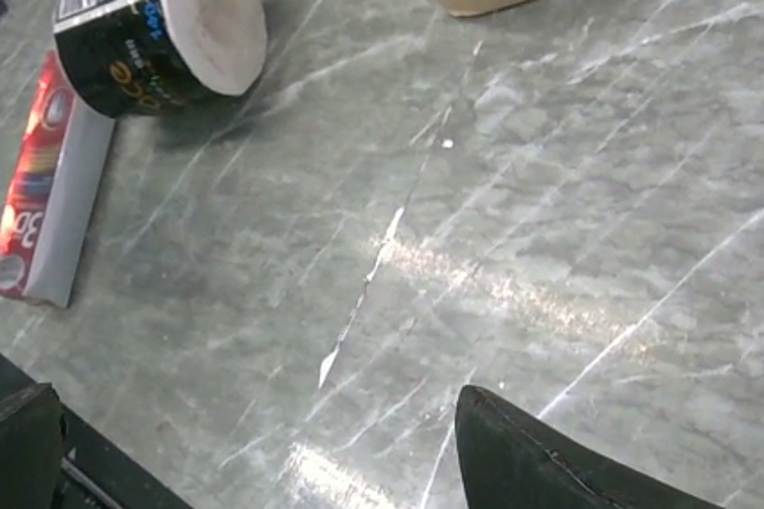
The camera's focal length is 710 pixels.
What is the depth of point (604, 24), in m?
0.353
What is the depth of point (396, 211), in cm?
39.7
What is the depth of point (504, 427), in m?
0.117
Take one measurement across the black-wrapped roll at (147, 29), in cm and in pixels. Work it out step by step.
Actual size: about 13.6 cm
Edges: (58, 52), (262, 1)
Size in pixels = sqrt((262 - 58)^2 + (52 - 1)^2) = 210 px
